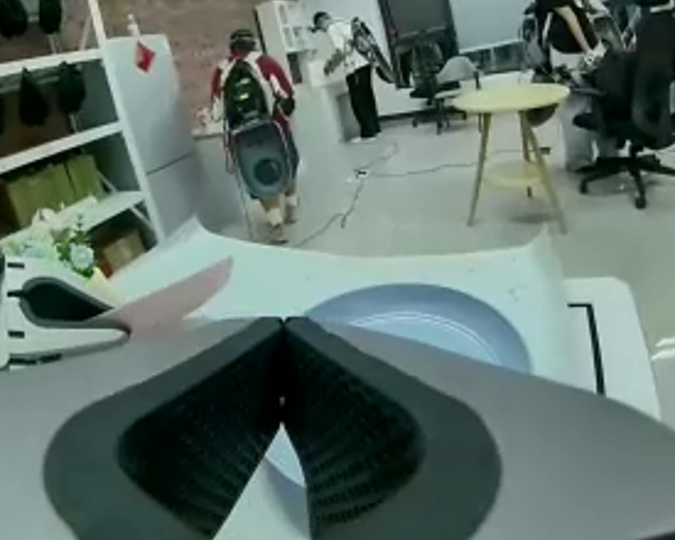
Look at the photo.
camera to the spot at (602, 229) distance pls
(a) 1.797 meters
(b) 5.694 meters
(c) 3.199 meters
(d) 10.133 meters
(a)
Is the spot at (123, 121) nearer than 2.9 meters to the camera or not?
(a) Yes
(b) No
(a)
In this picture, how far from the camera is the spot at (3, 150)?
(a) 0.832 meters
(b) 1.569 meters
(b)
